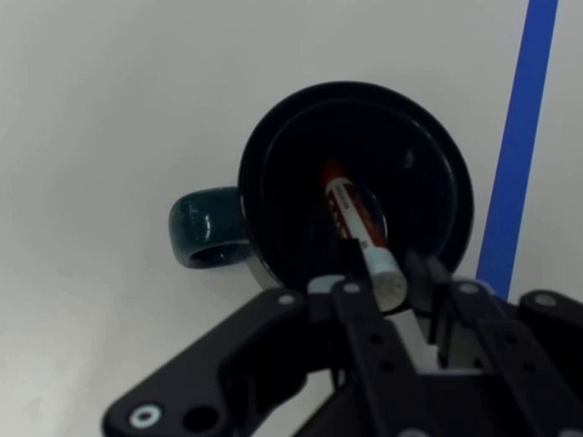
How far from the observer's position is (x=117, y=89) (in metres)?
0.282

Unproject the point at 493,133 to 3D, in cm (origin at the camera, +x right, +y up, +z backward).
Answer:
(14.1, 6.0, -31.4)

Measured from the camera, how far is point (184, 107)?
0.285 meters

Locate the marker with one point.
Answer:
(358,217)

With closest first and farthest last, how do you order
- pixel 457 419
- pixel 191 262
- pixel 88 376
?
pixel 457 419 < pixel 191 262 < pixel 88 376

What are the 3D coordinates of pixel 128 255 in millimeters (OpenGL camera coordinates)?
(-93, -21, -259)

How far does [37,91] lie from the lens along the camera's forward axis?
27.4 centimetres

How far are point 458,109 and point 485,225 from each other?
8.4 centimetres

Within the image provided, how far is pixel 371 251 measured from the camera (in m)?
0.175

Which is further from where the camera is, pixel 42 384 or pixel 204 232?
pixel 42 384

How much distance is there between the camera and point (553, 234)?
0.303 meters

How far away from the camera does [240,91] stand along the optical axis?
11.56 inches

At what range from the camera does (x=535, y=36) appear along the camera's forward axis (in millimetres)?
340

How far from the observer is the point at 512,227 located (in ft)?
0.983

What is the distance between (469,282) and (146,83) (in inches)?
9.25

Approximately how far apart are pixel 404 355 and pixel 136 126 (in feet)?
0.773

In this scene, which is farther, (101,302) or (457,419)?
(101,302)

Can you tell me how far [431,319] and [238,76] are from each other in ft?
0.703
